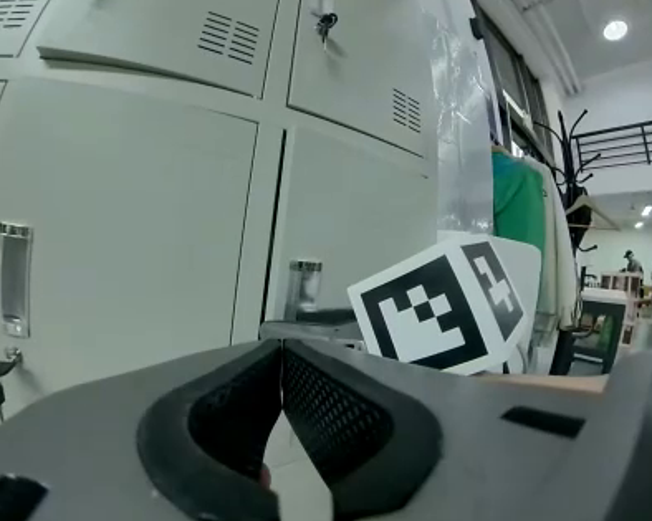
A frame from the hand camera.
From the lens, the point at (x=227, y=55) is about 208 mm away.
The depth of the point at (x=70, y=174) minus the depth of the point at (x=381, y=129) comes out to -191 mm.
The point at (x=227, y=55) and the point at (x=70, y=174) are 213 mm apart.
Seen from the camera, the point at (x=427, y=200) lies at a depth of 402 mm.
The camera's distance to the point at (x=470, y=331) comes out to 120 mm.
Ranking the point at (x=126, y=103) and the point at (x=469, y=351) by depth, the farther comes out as the point at (x=126, y=103).
